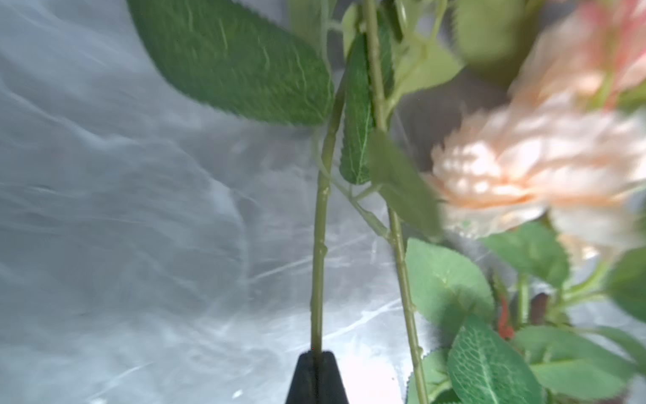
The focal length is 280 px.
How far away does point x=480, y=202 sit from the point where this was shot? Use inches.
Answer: About 3.9 in.
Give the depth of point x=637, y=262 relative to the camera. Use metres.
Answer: About 0.082 m.
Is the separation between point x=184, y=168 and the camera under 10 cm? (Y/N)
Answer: N.
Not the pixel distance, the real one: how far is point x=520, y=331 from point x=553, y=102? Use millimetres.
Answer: About 90 mm.
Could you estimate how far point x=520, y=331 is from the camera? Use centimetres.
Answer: About 12.5 cm.
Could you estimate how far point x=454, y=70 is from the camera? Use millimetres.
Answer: About 151 mm.
